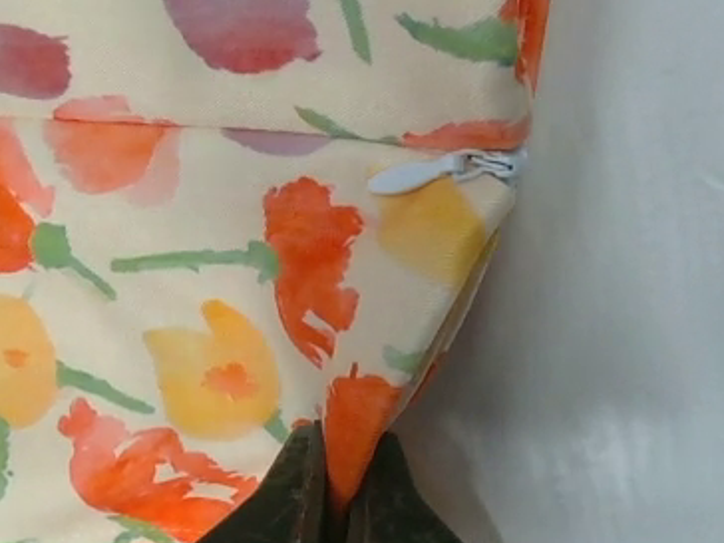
**Where along the depth axis is the spot at 472,293, counting from the camera? Tell me briefly.**
The spot at 472,293 is at a depth of 132 mm.

**Ranking the spot at 384,460 and the spot at 605,432 by distance from the camera, which comes out farther? Use a full sentence.**
Of the spot at 384,460 and the spot at 605,432, the one sitting further away is the spot at 605,432.

**Looking at this photo, what's the depth of the spot at 156,148? Use a full sentence.**
As far as I can tell, the spot at 156,148 is 145 mm from the camera.

